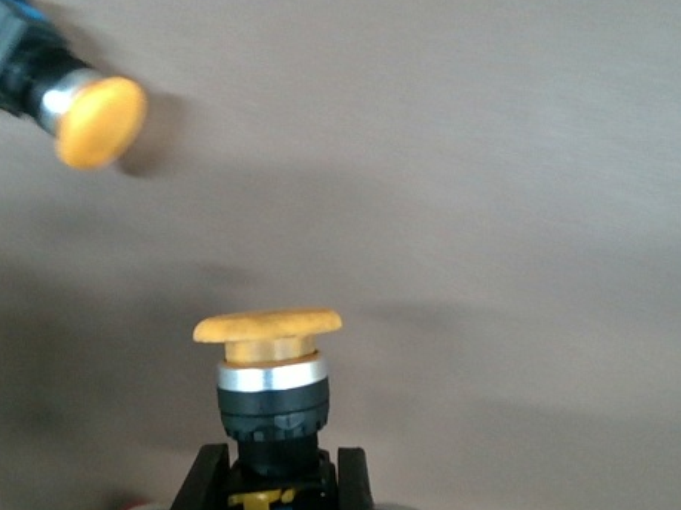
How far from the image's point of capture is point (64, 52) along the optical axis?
20.1 centimetres

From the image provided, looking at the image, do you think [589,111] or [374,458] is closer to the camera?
[589,111]

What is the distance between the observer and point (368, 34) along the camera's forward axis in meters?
0.21

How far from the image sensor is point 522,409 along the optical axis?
230mm

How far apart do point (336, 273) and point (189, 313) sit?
62 mm

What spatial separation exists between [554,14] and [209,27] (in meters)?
0.12

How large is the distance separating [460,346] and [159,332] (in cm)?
12.2

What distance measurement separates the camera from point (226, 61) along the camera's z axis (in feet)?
0.71

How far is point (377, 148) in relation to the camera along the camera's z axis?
218 millimetres

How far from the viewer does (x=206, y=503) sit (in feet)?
0.42

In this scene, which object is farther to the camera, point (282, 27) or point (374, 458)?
point (374, 458)

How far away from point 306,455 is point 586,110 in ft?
0.52

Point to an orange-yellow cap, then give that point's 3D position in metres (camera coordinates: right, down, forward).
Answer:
(269, 326), at (-0.017, 0.017, 0.137)

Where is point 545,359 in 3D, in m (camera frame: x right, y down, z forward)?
(0.080, 0.041, 0.226)

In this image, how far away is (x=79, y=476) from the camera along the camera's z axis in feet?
0.81

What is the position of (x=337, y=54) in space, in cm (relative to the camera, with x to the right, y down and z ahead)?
(-0.1, -7.4, 21.4)

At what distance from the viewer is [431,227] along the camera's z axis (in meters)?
0.22
